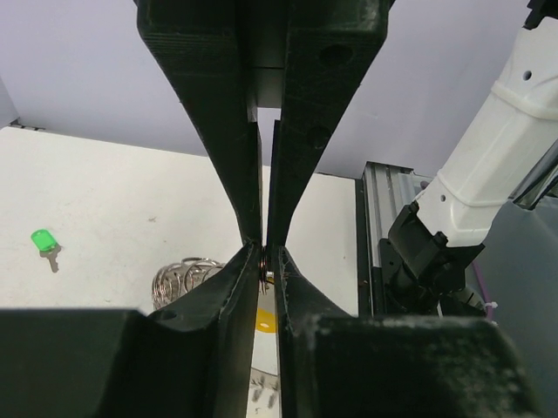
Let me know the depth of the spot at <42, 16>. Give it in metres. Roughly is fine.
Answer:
approx. 0.58m
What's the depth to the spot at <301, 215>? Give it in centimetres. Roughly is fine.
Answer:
approx. 56cm
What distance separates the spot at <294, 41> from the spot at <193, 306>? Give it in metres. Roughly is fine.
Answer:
approx. 0.07m
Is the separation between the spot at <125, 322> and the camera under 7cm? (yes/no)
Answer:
yes
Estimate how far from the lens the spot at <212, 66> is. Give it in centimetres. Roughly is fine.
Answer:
approx. 9cm
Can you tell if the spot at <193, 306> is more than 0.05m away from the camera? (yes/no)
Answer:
yes
